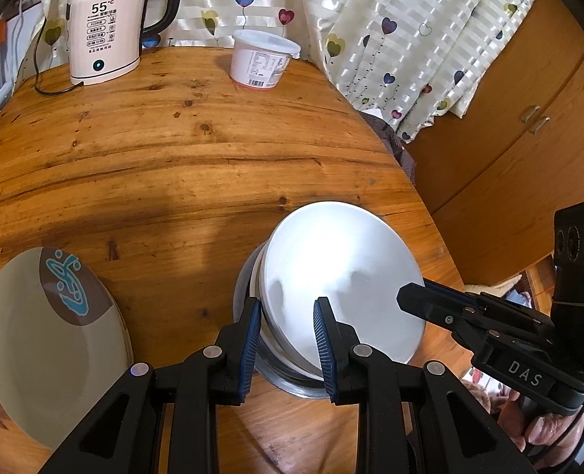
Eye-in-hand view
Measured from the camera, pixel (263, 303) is 11.4 cm away.
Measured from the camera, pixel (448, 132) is 78.7 cm away.
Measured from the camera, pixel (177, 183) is 21.9 cm away.
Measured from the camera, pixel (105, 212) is 17.5 cm away.
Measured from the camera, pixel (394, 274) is 16.3 cm away.
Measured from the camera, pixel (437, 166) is 87.3 cm away.
